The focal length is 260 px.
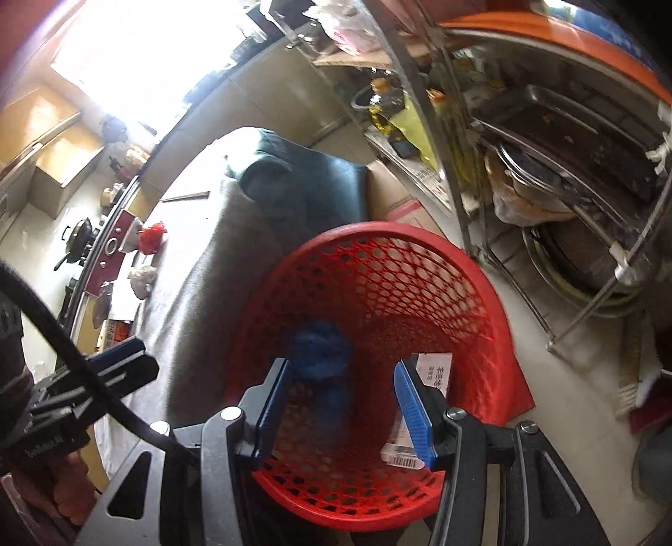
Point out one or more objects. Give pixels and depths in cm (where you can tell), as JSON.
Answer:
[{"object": "blue crumpled wad", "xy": [321, 351], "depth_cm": 25.6}, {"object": "pan", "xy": [77, 244]}, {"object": "red mesh basket", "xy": [395, 244]}, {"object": "white printed carton", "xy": [435, 371]}]

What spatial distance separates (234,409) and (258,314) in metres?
0.174

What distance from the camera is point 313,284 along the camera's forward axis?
0.262m

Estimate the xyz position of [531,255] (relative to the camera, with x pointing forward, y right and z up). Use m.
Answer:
(0.455, 0.424, 0.091)

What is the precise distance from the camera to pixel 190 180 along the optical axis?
478 millimetres

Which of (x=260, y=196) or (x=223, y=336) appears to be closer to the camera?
(x=223, y=336)

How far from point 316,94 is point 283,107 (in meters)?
0.211

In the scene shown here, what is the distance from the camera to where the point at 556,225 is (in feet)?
1.235

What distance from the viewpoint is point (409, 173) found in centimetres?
70.3

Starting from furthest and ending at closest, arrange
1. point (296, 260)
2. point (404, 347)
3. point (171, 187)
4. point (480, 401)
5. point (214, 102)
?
point (214, 102)
point (171, 187)
point (404, 347)
point (296, 260)
point (480, 401)

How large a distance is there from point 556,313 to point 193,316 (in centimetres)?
70.0

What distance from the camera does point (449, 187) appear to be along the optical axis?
0.467m

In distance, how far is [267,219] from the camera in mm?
250

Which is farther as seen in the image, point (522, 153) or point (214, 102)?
point (214, 102)

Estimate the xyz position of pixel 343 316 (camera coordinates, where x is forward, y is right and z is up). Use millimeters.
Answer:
(296, 4, -23)

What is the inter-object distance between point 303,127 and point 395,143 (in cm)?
94.2

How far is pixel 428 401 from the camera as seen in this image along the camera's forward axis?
0.087m

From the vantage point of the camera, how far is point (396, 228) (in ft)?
0.646
